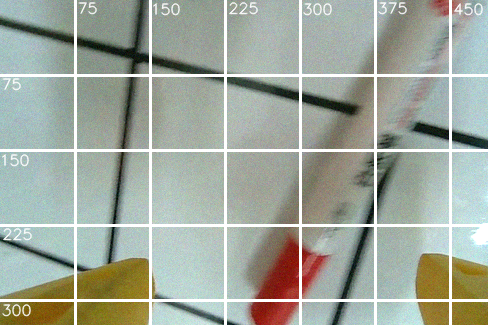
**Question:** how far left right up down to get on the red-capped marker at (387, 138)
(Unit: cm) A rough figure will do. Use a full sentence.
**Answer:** Centering the claw on the red-capped marker at (387, 138) means moving it 3 cm right and 3 cm up.

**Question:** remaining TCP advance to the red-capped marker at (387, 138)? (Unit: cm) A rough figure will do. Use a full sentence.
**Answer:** The red-capped marker at (387, 138) lies ahead of the gripper tips, along the gripper axis, by 3 cm.

